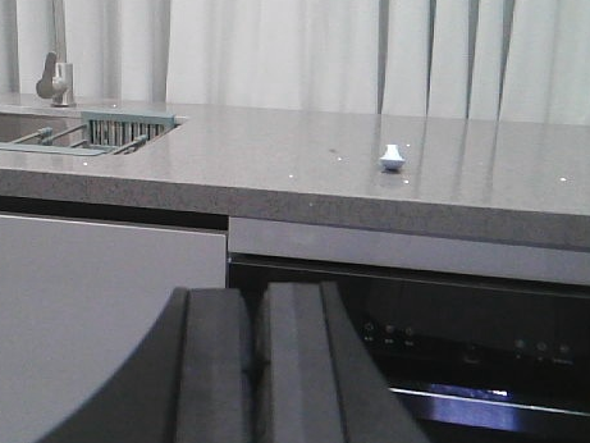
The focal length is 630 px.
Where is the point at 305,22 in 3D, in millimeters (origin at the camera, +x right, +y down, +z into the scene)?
(23, -436, 1366)

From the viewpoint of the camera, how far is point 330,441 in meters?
0.077

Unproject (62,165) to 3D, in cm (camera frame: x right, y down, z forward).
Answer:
(-32.0, -7.6, 85.2)

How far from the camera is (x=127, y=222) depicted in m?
0.829

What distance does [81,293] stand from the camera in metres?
0.855

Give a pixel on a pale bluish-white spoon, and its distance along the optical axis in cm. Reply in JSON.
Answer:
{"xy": [390, 156], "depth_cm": 91.1}

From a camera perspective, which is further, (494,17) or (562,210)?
(494,17)

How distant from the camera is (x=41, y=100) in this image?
4.515 feet

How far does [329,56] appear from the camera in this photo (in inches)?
54.43

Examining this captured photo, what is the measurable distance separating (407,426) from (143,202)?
76.2 centimetres

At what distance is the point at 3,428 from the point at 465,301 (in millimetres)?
681

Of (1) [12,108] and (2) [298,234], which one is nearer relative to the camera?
(2) [298,234]

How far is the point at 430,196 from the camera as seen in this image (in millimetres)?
793

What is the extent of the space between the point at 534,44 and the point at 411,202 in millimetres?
705

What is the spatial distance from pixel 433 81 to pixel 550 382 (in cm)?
71.5

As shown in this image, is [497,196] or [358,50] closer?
[497,196]

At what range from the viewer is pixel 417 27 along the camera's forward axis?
1.308 meters

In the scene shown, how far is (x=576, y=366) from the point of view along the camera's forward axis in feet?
2.641
